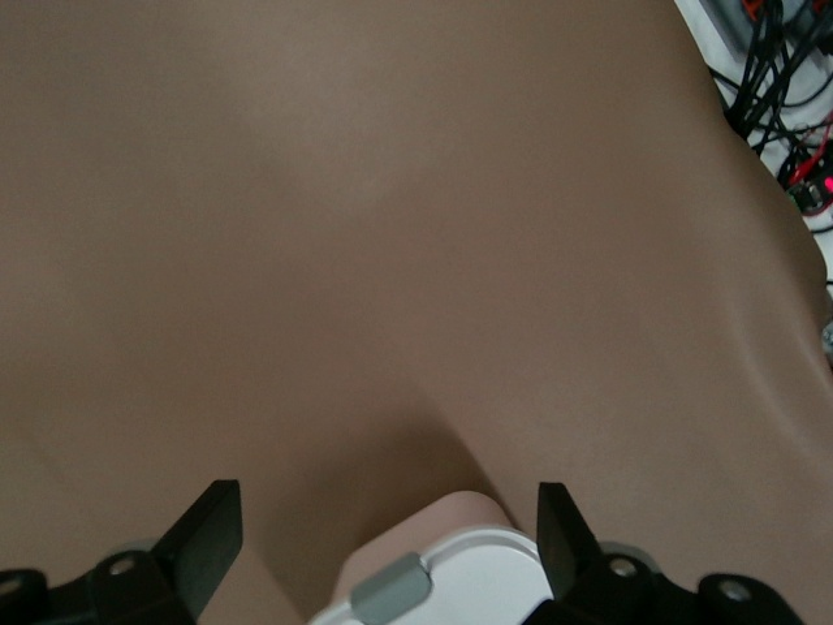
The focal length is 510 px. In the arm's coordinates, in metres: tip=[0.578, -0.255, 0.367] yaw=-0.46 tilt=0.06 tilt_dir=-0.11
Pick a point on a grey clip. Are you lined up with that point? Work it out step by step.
Grey clip: at (391, 587)
Spot straight below the gripper: (392, 353)
Error right in the picture: about -0.005 m
Error up in the picture: about -0.162 m
Picture right, in the arm's axes = (cos(yaw), sin(yaw)) = (cos(-0.46), sin(-0.46)) = (0.896, -0.444)
Picture up, in the arm's axes = (-sin(yaw), cos(yaw)) = (0.444, 0.896)
Move = error right * picture right + error up * picture up = -0.005 * (0.896, -0.444) + (-0.162) * (0.444, 0.896) = (-0.076, -0.143) m
Target = tip + move = (0.578, -0.255) + (-0.076, -0.143) = (0.502, -0.398) m
Length of the move = sqrt((-0.076)^2 + (-0.143)^2) = 0.162 m
Lined up (within 0.02 m)? 0.162 >= 0.02, so no
